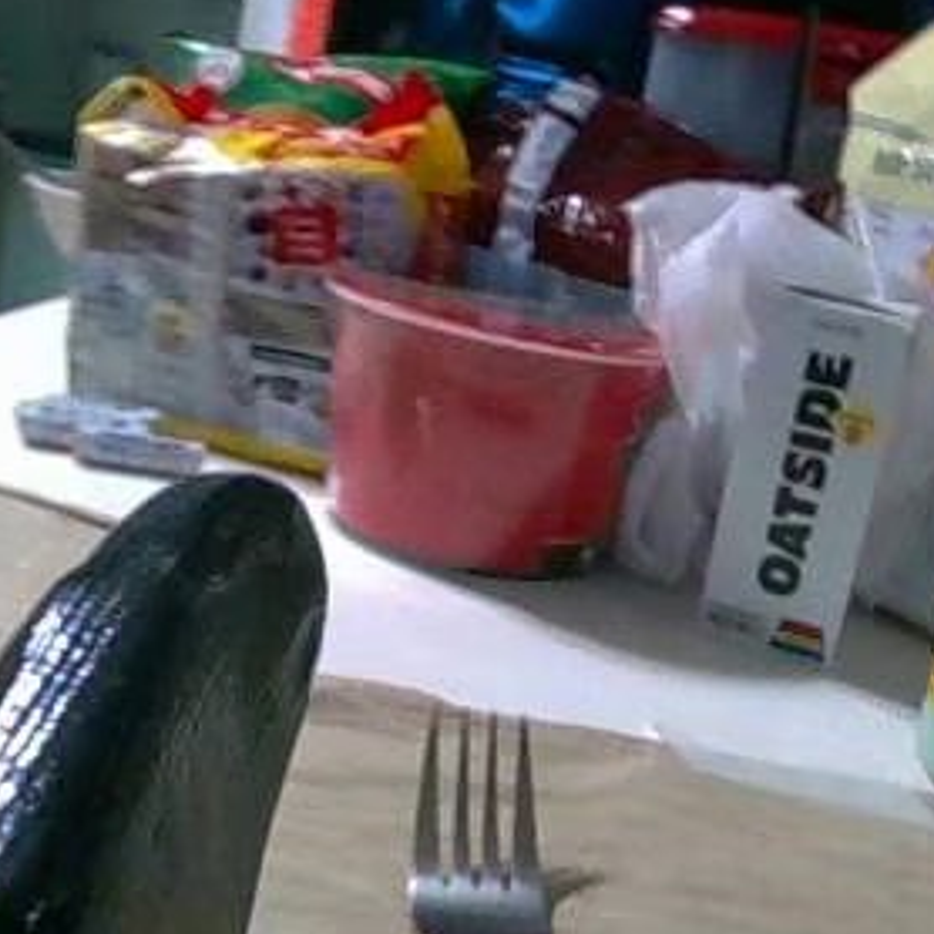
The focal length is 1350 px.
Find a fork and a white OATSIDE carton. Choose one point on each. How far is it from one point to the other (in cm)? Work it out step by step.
Fork: pixel (478, 905), depth ≈ 25.7 cm
White OATSIDE carton: pixel (824, 391), depth ≈ 42.5 cm
Difference across the image ≈ 14.5 cm
Depth difference = 42.5 - 25.7 = 16.8 cm
Distance = sqrt(difference across the image^2 + depth difference^2) = sqrt(14.5^2 + 16.8^2) = 22.2 cm
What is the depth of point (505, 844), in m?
0.286
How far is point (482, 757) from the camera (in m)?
0.325
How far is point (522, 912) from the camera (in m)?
0.257
